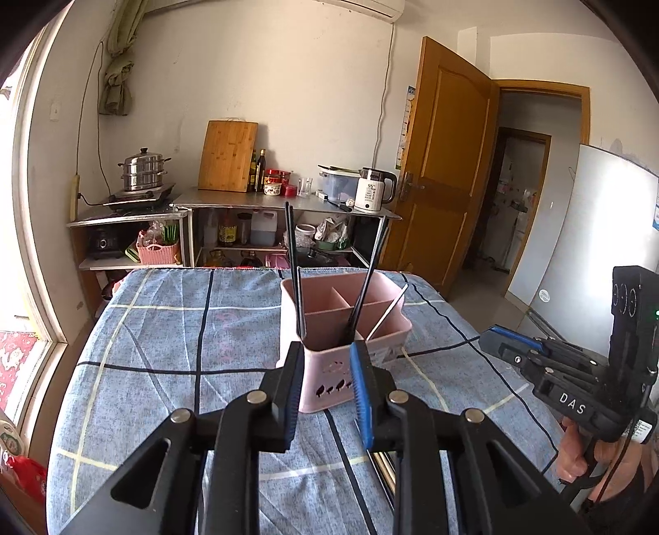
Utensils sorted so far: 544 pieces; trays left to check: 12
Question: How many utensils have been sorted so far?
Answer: 544 pieces

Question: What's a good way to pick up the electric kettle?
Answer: Hold it by its handle and keep it upright.

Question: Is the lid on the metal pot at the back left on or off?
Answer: It's on.

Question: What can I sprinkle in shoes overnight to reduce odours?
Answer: Baking soda.

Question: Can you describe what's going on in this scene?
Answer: A black gripper is reaching over a table covered with a blue-grey cloth, toward a pink plastic utensil holder. A hand on the right is holding a second gripper device. Behind the table is a kitchen area with metal shelves holding a pot, a cutting board, an electric kettle and various jars.

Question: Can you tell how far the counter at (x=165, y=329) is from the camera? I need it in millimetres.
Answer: approx. 355 mm

